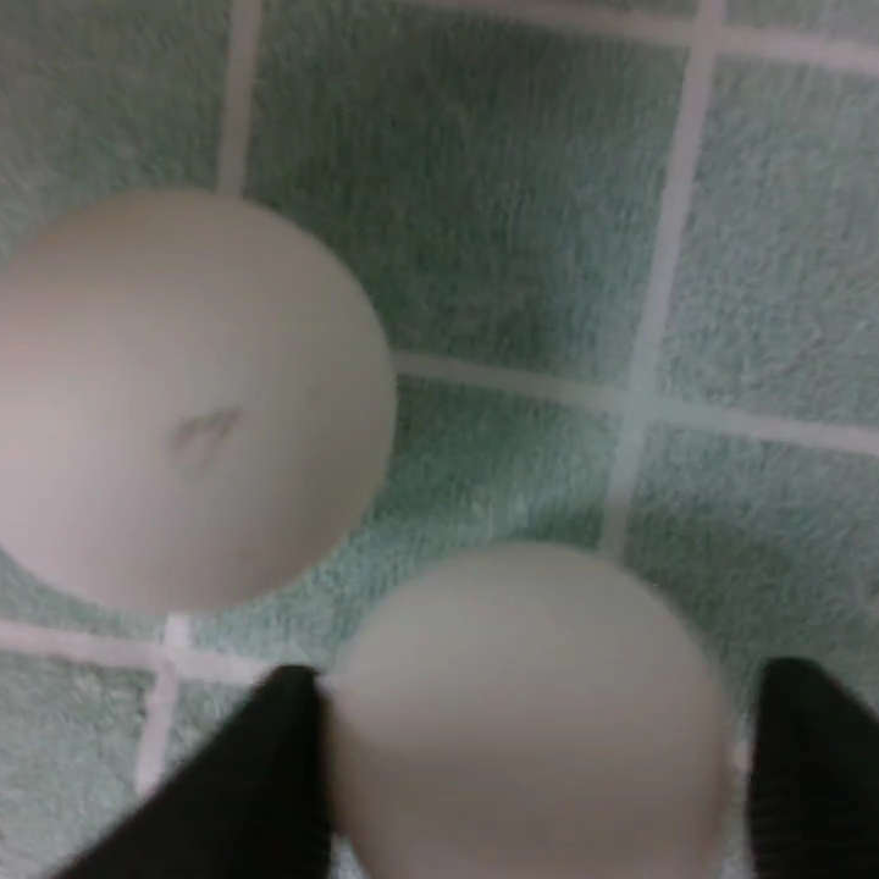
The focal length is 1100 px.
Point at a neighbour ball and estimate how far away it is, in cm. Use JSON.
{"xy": [166, 396], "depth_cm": 8.8}
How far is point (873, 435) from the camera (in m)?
0.13
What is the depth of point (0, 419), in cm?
9.2
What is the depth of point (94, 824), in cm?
13.6
